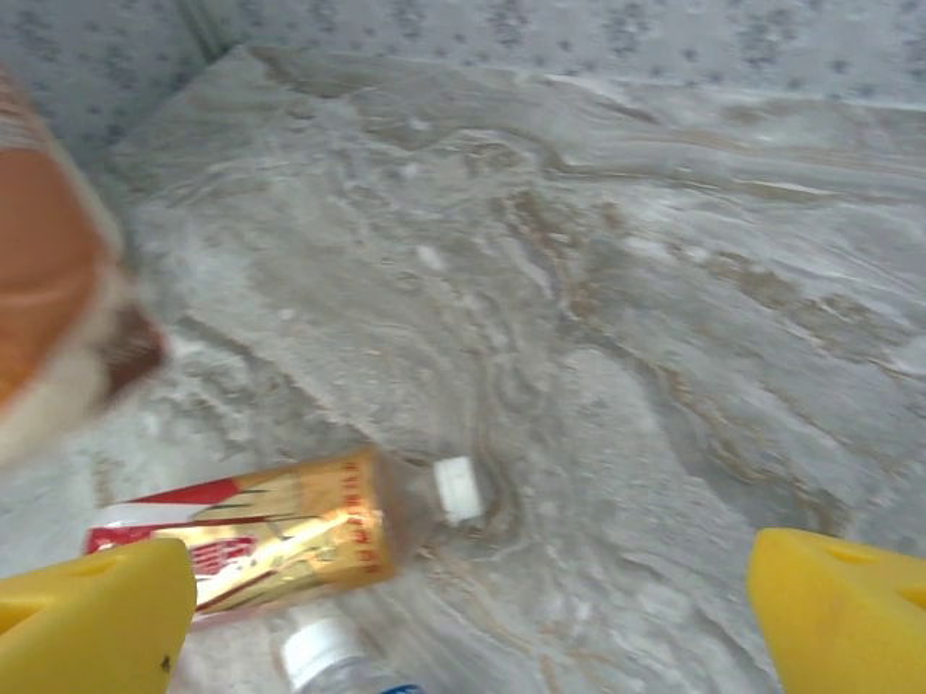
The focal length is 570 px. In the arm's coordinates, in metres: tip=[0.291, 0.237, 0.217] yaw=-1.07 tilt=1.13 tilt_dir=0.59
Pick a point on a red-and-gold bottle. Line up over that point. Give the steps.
Red-and-gold bottle: pixel (277, 542)
Going straight down, the gripper lands: below the picture
Offset right in the picture ≈ -0.111 m
Offset up in the picture ≈ 0.057 m
Picture right, in the arm's axes = (cos(yaw), sin(yaw)) = (cos(-1.07), sin(-1.07)) = (0.480, -0.877)
Picture up, in the arm's axes = (-sin(yaw), cos(yaw)) = (0.877, 0.480)
Move = offset right × picture right + offset up × picture up = -0.111 × (0.480, -0.877) + 0.057 × (0.877, 0.480) = (-0.003, 0.125) m
New position = tip + move = (0.291, 0.237) + (-0.003, 0.125) = (0.288, 0.362) m
Length of the move = √((-0.003)² + 0.125²) = 0.125 m
Lined up before the move (within 0.02 m)? 0.125 ≥ 0.02, so no
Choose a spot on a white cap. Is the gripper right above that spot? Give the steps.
White cap: pixel (459, 489)
Going straight down, the gripper lands: below the picture
Offset right in the picture ≈ -0.033 m
Offset up in the picture ≈ 0.083 m
Picture right, in the arm's axes = (cos(yaw), sin(yaw)) = (cos(-1.07), sin(-1.07)) = (0.480, -0.877)
Picture up, in the arm's axes = (-sin(yaw), cos(yaw)) = (0.877, 0.480)
Move = offset right × picture right + offset up × picture up = -0.033 × (0.480, -0.877) + 0.083 × (0.877, 0.480) = (0.057, 0.069) m
New position = tip + move = (0.291, 0.237) + (0.057, 0.069) = (0.348, 0.306) m
Length of the move = √(0.057² + 0.069²) = 0.089 m
Lined up (within 0.02 m)? 0.089 ≥ 0.02, so no
